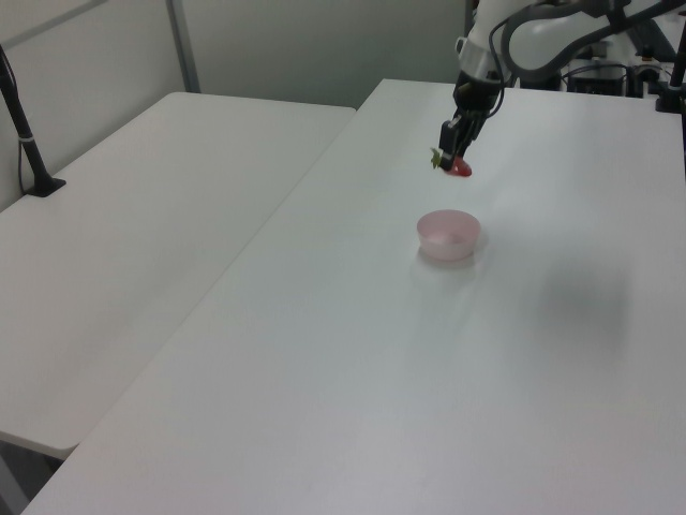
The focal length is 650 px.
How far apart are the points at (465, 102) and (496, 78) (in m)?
0.068
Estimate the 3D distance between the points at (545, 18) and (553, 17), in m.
0.011
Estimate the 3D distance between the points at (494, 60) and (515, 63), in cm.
10.7
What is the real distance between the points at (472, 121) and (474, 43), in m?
0.134
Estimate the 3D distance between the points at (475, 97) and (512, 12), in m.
0.146
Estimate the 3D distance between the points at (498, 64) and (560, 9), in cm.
16.4
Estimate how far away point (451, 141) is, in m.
1.114
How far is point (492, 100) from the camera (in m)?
1.094
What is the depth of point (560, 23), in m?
0.888
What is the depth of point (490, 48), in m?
1.029
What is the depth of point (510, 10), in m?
0.989
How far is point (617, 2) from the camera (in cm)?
85.1
